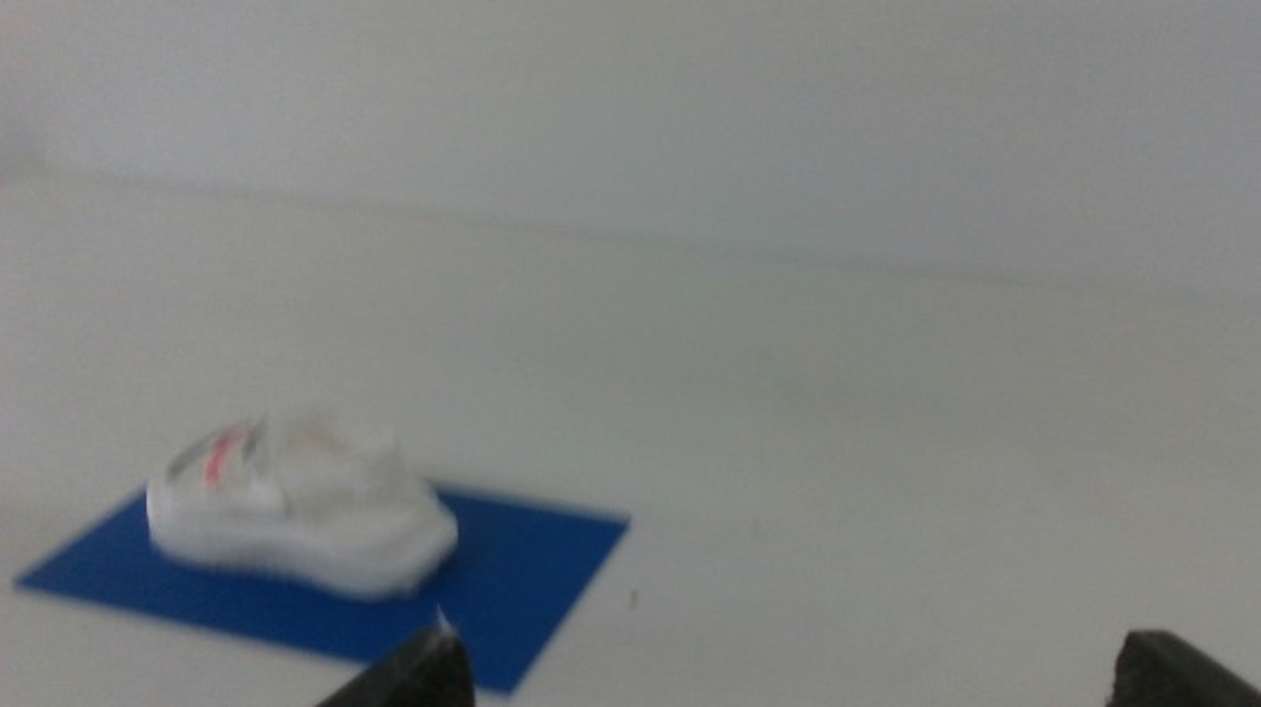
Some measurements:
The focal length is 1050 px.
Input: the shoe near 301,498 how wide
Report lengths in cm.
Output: Just about 6.3 centimeters.
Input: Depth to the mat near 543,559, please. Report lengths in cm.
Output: The camera is 39.4 centimeters from the mat near 543,559.
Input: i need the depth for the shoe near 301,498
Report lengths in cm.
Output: 37.1 centimeters or so.
